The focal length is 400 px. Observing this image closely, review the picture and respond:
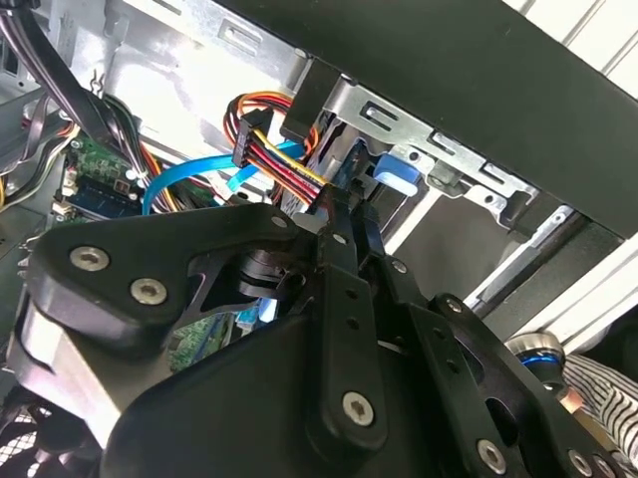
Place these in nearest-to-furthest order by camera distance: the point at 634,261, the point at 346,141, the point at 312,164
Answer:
the point at 346,141, the point at 312,164, the point at 634,261

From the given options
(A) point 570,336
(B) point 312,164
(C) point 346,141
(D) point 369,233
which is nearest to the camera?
(D) point 369,233

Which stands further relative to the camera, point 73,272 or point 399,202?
point 399,202

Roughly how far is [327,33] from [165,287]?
0.257 feet

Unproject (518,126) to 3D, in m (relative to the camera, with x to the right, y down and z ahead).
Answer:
(0.062, -0.034, 0.120)

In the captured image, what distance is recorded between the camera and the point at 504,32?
105 millimetres

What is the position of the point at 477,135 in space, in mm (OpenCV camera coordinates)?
(49, -31, 121)

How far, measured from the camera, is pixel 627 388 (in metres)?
0.617

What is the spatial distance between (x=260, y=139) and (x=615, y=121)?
117 millimetres

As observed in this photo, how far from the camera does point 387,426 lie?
6.3 centimetres

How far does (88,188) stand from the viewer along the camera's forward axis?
11.75 inches

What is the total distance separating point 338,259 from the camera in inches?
4.22

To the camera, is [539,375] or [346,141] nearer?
[346,141]

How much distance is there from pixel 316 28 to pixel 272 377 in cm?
8.9

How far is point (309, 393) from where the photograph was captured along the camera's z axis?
6.6 centimetres

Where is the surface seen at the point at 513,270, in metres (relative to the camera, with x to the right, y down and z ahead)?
(0.079, 0.013, 0.159)

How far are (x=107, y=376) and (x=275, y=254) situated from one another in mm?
53

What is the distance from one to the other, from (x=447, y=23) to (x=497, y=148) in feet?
0.136

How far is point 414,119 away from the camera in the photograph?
12.3cm

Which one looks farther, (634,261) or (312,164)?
(634,261)

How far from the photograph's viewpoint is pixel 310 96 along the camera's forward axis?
0.393ft

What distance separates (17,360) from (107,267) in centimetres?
2.7

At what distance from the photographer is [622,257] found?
1.206 feet
